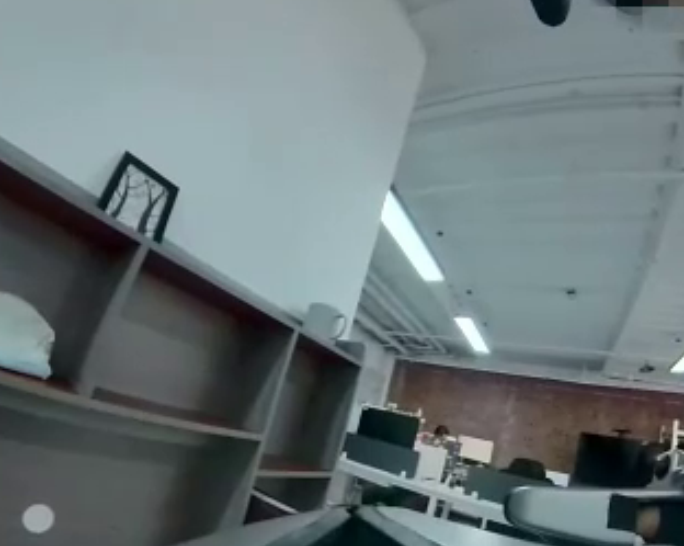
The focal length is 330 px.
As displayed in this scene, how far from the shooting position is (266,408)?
1.810 ft

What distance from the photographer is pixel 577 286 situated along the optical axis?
10.355 feet

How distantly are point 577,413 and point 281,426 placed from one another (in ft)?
19.953

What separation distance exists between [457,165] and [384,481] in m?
2.691

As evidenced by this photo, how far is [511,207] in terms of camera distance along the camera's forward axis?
8.365 ft

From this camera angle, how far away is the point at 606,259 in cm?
263.8

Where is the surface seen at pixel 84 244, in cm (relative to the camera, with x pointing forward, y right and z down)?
(41.8, -36.8, -5.5)

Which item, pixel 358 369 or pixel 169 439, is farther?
pixel 358 369

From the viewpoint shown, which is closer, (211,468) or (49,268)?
(49,268)

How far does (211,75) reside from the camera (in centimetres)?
62.6

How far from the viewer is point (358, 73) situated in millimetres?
1080

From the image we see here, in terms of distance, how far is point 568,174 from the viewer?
2054 millimetres

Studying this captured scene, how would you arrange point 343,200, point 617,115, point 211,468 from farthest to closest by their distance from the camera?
1. point 617,115
2. point 343,200
3. point 211,468

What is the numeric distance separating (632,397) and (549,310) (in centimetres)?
294.3

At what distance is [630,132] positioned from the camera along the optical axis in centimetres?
157.7

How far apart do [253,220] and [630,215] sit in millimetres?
2797

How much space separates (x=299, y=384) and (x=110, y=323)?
52.3 centimetres

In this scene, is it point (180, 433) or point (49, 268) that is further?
point (180, 433)

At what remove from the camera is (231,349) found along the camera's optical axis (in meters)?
0.640

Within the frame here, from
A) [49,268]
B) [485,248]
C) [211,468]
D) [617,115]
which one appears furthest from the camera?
[485,248]

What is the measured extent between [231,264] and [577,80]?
198.3 cm

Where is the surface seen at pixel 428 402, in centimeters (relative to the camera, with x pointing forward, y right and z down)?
(574.0, 163.8, 239.8)

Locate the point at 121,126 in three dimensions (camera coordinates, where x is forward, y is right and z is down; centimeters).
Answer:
(48.5, -35.5, -25.3)
